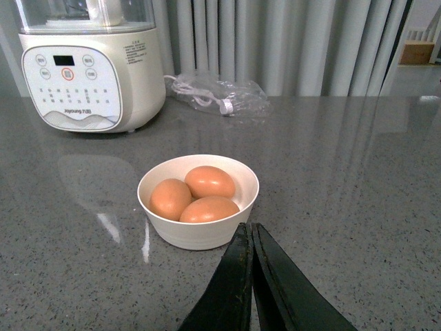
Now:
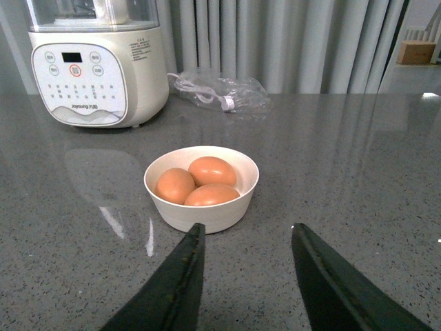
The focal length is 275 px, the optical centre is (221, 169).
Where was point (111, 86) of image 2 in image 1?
[105, 90]
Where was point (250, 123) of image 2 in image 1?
[249, 127]
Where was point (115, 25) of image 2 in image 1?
[109, 26]
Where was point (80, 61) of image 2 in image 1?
[72, 64]
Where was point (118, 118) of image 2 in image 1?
[113, 124]
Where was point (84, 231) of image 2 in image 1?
[74, 246]
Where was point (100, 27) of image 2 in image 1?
[94, 29]
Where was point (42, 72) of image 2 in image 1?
[33, 75]
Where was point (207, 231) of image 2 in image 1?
[204, 247]
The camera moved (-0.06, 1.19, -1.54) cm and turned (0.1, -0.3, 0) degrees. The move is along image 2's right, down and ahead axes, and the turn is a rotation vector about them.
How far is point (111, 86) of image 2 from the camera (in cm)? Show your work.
Same point in image 1: (105, 90)
Lens distortion: small
Without the rotation = (105, 90) rotated by (-0.1, 0.3, 0) degrees = (107, 91)
Shift in y = 91 − 86 = 5 px, too small to triangulate
Depth by eye ≈ 43.6 cm
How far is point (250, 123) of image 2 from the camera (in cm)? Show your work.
Same point in image 1: (249, 127)
Lens distortion: small
Without the rotation = (249, 127) rotated by (-0.1, 0.3, 0) degrees = (250, 127)
Shift in y = 127 − 123 = 4 px, too small to triangulate
Depth by eye ≈ 54.1 cm
